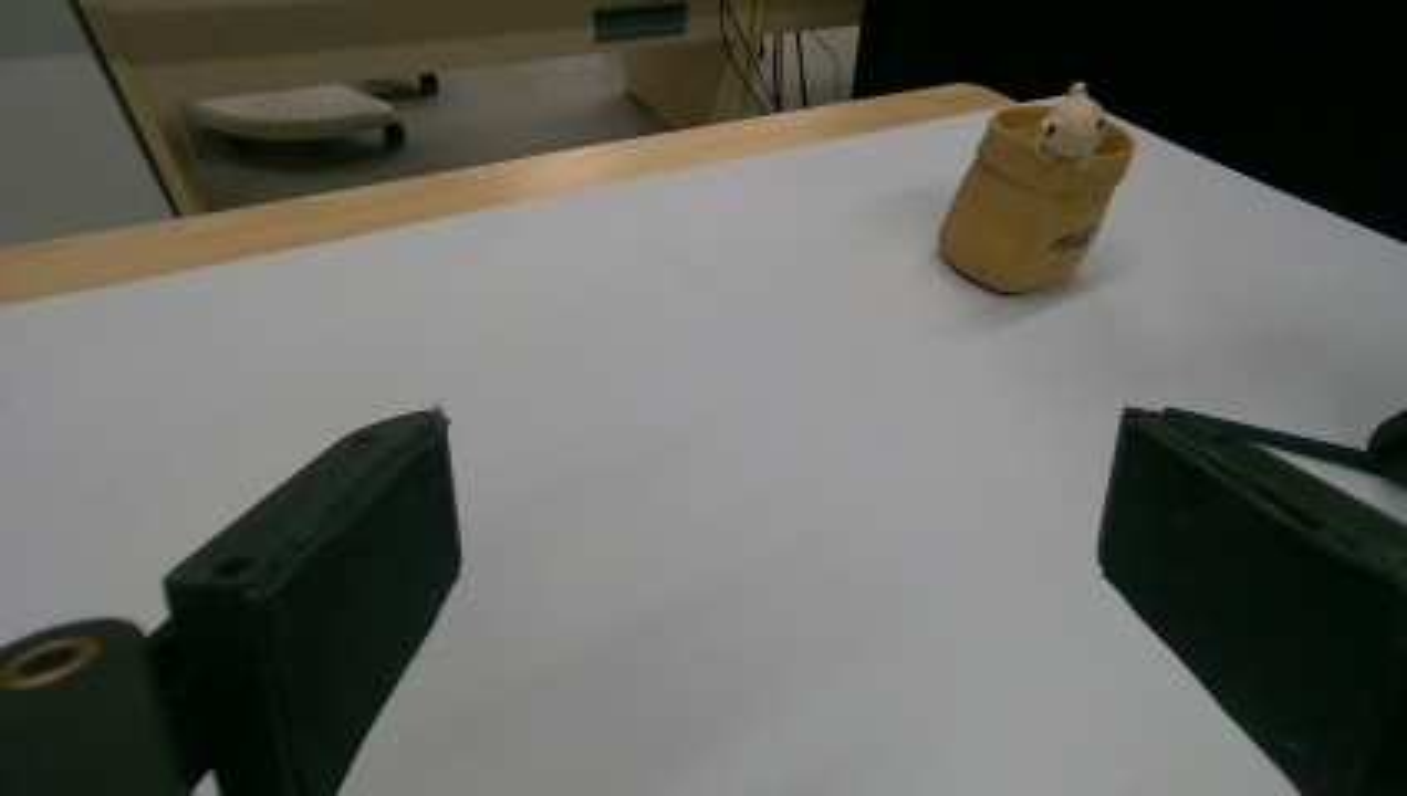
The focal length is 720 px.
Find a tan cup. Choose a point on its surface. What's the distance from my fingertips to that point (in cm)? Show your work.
Where the fingertips would meet: pixel (766, 445), depth ≈ 11.4 cm
Tan cup: pixel (1023, 220), depth ≈ 35.9 cm
Ahead = object depth - fingertip depth = 35.9 - 11.4 = 24.5 cm
Right of the fingertips ≈ 15.0 cm
Down from the fingertips ≈ -9.6 cm
Total distance = √(ahead² + right² + down²) = √(24.5² + 15.0² + (-9.6)²) = 30.3 cm
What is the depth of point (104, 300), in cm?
32.6
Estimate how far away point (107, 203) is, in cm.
117.0
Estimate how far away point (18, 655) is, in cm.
5.7
